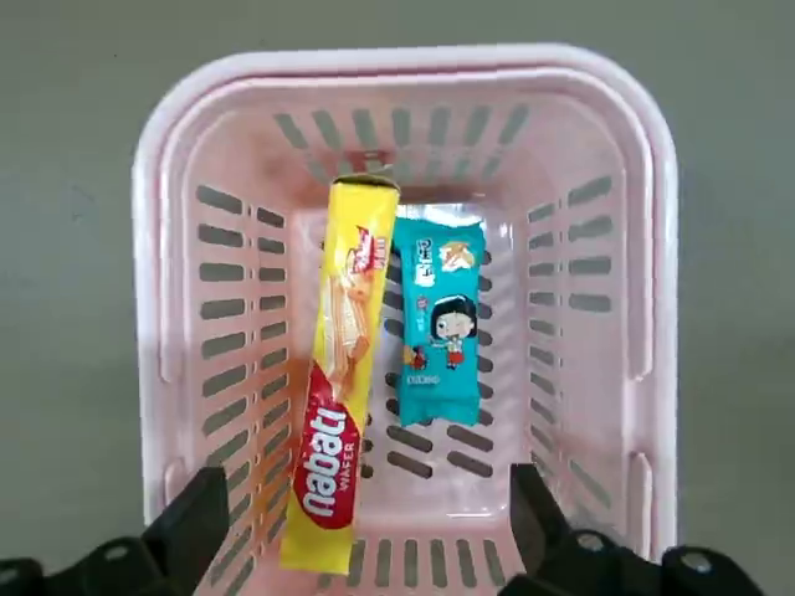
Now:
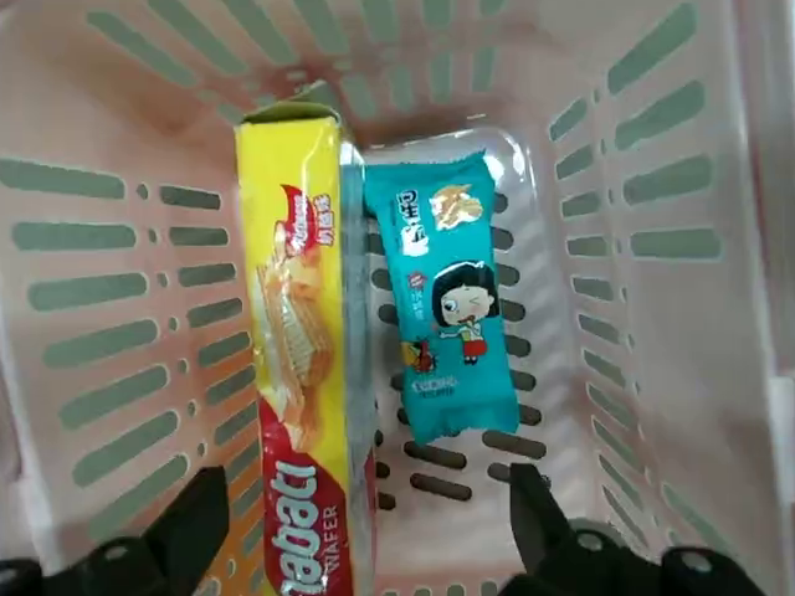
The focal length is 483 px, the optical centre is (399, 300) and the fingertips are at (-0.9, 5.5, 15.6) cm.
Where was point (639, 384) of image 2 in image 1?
[562, 392]
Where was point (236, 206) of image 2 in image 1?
[292, 227]
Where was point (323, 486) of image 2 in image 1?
[348, 428]
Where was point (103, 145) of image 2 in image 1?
[240, 180]
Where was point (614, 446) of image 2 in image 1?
[541, 440]
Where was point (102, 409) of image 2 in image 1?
[217, 351]
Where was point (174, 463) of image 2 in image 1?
[241, 402]
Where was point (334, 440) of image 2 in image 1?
[361, 399]
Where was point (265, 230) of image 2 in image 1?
[341, 253]
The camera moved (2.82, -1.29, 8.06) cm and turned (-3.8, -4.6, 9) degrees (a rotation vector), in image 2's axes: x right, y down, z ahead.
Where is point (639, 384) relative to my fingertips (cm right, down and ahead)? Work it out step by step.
Match in image 1: (562, 392)
Lens distortion: small
Corrected for the turn = (562, 392) rotated by (3.8, 4.6, -9) degrees = (615, 331)
Disparity in y = 331 - 384 = -53 px
Pixels from centre = 331 - 300 = 31 px
Depth = (focal length · move down - pixels from centre · move ahead) / disparity = (483 · (-1.29) - 31 · 8.06) / (-53) = (-623.07 - 249.86) / (-53) = -872.93 / (-53) = 16.5 cm
Right of the camera = (x - centre x) · depth / focal length = (639 - 399) · 16.5 / 483 = 8.2 cm
Down from the camera = (y - centre y) · depth / focal length = (384 - 300) · 16.5 / 483 = 2.9 cm
Offset = (right, down, depth) - fingertips = (8.2, 2.9, 16.5) - (-0.9, 5.5, 15.6) = (9.1, -2.6, 0.9) cm
If I closed now, would that point be between the fingertips? no
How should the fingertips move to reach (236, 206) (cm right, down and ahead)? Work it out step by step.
Match in image 1: (292, 227)
Lens distortion: small
Corrected for the turn = (292, 227) rotated by (3.8, 4.6, -9) degrees = (318, 210)
Disparity in x = 318 - 236 = 82 px
Pixels from centre = 318 - 399 = -81 px
Depth = (focal length · move right - pixels from centre · move ahead) / disparity = (483 · 2.82 - (-81) · 8.06) / 82 = (1362.06 - (-652.86)) / 82 = 2014.92 / 82 = 24.6 cm
Right of the camera = (x - centre x) · depth / focal length = (236 - 399) · 24.6 / 483 = -8.3 cm
Down from the camera = (y - centre y) · depth / focal length = (206 - 300) · 24.6 / 483 = -4.8 cm
Offset = (right, down, depth) - fingertips = (-8.3, -4.8, 24.6) - (-0.9, 5.5, 15.6) = (-7.4, -10.3, 9.0) cm
If I closed now, would that point be between the fingertips? no
